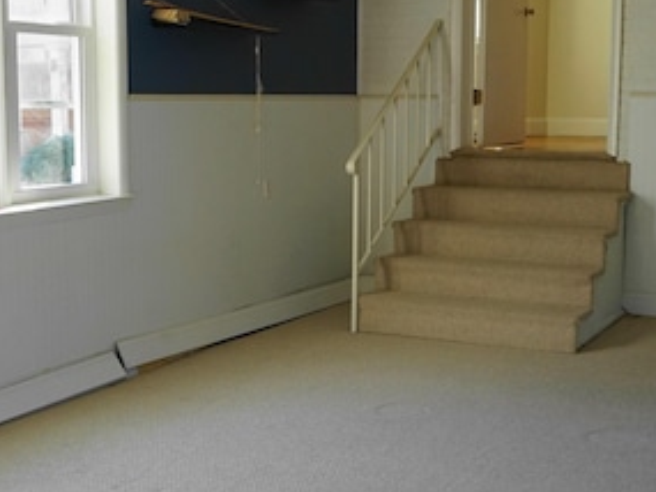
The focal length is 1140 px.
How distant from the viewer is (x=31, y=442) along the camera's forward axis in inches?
161

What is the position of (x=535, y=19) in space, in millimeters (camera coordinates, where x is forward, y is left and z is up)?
(8923, -1613, 1769)

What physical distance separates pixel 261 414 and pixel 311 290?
2178 mm

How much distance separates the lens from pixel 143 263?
5241 mm

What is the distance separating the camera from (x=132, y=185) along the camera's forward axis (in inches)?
202

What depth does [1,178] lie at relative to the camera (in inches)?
176

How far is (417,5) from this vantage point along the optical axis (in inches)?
268

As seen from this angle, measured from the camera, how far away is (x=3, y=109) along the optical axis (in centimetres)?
445

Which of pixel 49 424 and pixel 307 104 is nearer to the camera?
pixel 49 424

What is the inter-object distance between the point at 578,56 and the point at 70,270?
556 centimetres

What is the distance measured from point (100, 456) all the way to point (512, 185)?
3455 mm

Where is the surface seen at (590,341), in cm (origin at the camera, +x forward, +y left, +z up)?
(569, -130, -47)

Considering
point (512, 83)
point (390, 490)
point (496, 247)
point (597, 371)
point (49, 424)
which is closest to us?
point (390, 490)

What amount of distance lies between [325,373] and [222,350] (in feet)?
2.36

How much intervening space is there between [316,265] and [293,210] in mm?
415

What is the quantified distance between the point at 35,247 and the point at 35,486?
125cm

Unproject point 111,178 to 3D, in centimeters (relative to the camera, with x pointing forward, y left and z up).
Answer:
(502, 96, 30)

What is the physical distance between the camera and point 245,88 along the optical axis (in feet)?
19.3

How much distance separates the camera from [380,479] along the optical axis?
3714mm

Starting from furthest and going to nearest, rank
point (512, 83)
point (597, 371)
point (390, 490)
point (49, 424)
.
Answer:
1. point (512, 83)
2. point (597, 371)
3. point (49, 424)
4. point (390, 490)

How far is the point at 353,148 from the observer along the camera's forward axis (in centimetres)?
694

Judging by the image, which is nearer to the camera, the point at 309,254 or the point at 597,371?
the point at 597,371

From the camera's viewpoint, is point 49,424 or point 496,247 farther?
point 496,247
